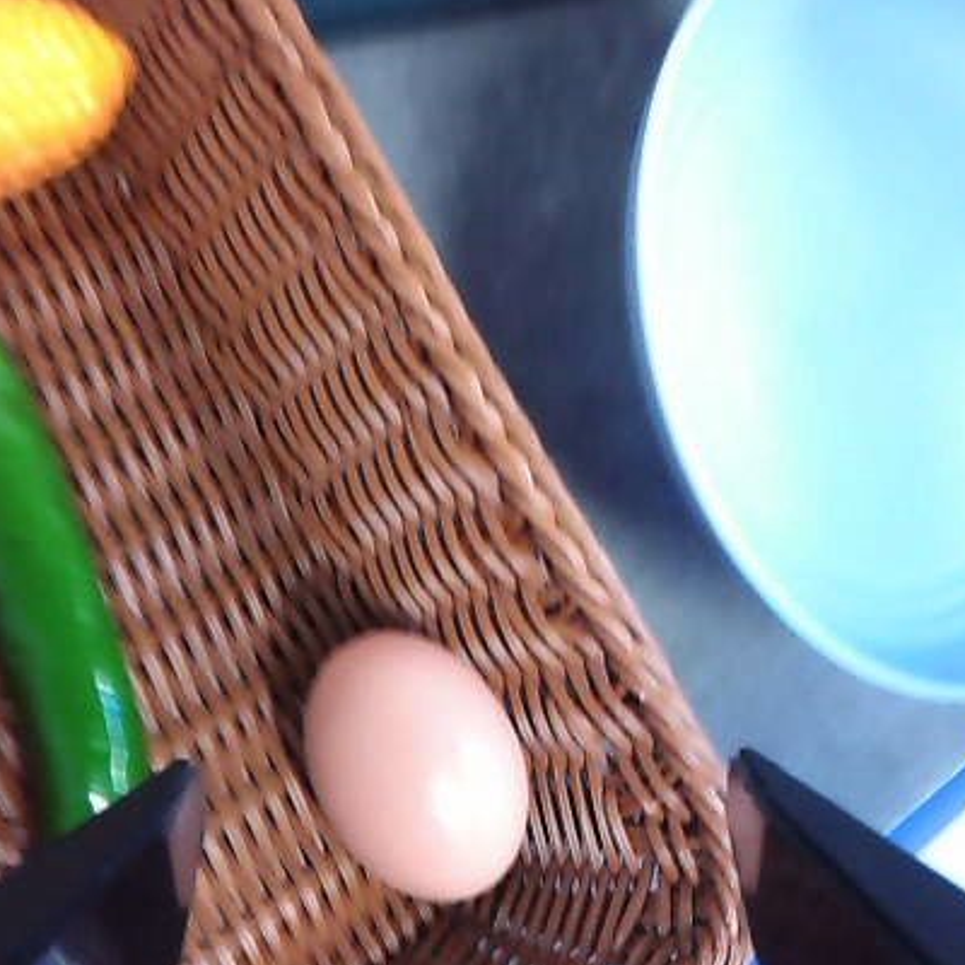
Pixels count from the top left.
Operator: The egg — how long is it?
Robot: about 6.0 centimetres
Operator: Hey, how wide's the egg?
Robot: about 4.3 centimetres
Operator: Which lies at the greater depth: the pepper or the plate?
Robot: the plate
